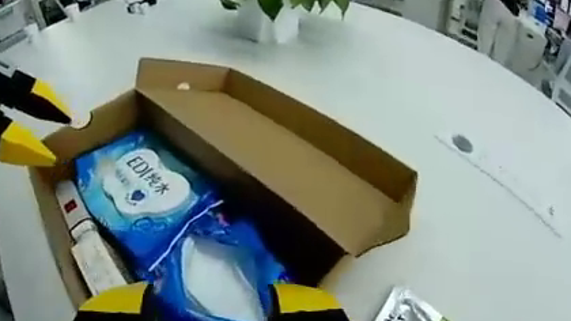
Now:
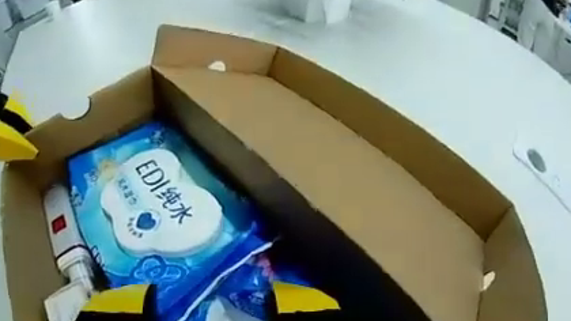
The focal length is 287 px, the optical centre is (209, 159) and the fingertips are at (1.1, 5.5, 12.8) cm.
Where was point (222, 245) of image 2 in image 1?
[191, 205]
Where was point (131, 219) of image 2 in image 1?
[127, 195]
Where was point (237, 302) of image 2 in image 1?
[202, 235]
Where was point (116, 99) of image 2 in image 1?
[110, 115]
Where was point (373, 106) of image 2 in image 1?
[300, 110]
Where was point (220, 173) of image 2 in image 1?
[187, 161]
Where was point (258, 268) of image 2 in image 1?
[216, 218]
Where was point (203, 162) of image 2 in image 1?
[174, 155]
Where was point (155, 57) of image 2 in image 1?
[138, 82]
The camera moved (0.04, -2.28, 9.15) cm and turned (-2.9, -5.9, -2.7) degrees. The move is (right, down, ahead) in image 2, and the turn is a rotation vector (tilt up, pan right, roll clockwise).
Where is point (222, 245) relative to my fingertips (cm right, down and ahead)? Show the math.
Match in image 1: (191, 205)
Lens distortion: small
With the camera's turn undone = (191, 205) rotated by (2.9, 5.9, 2.7) degrees = (219, 190)
Shift in y = 190 − 245 = -55 px
Pixels from centre = 190 − 159 = 31 px
Depth = (focal length × move down − pixels from centre × move ahead) ÷ shift = (287 × (-2.28) − 31 × 9.15) ÷ (-55) = (-654.36 − 283.65) ÷ (-55) = -938.01 ÷ (-55) = 17.1 cm
Right of the camera ≈ 0.8 cm
Down from the camera ≈ 5.3 cm
From the fingertips = (right, down, depth) − fingertips = (0.8, 5.3, 17.1) − (1.1, 5.5, 12.8) = (-0.3, -0.2, 4.3) cm
If I closed now, would that point be between the fingertips? no
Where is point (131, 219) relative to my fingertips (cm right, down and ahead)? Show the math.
Match in image 1: (127, 195)
Lens distortion: small
With the camera's turn undone = (127, 195) rotated by (2.9, 5.9, 2.7) degrees = (157, 177)
Shift in y = 177 − 219 = -42 px
Pixels from centre = 177 − 159 = 18 px
Depth = (focal length × move down − pixels from centre × move ahead) ÷ shift = (287 × (-2.28) − 18 × 9.15) ÷ (-42) = (-654.36 − 164.7) ÷ (-42) = -819.06 ÷ (-42) = 19.5 cm
Right of the camera ≈ -5.5 cm
Down from the camera ≈ 4.3 cm
From the fingertips = (right, down, depth) − fingertips = (-5.5, 4.3, 19.5) − (1.1, 5.5, 12.8) = (-6.6, -1.2, 6.7) cm
If I closed now, would that point be between the fingertips? no
